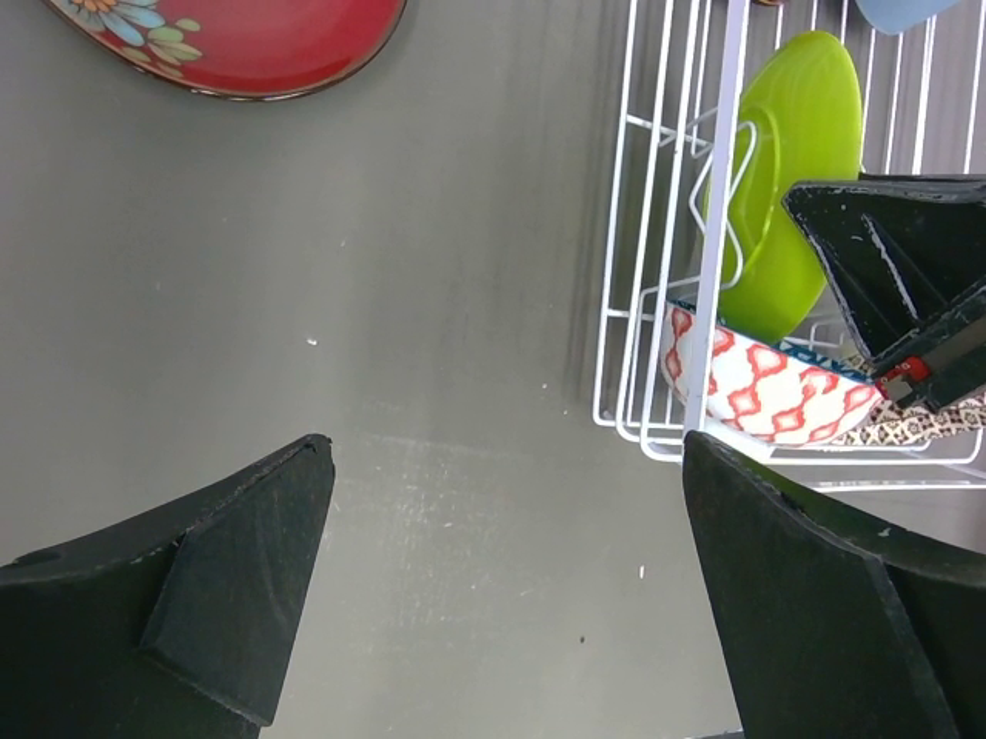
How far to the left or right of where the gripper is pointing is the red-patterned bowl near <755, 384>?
112 millimetres to the right

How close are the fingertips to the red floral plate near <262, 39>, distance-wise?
213 millimetres

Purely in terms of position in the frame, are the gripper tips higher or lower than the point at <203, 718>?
higher

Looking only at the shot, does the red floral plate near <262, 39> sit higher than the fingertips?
yes

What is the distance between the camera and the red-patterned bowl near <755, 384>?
267 millimetres

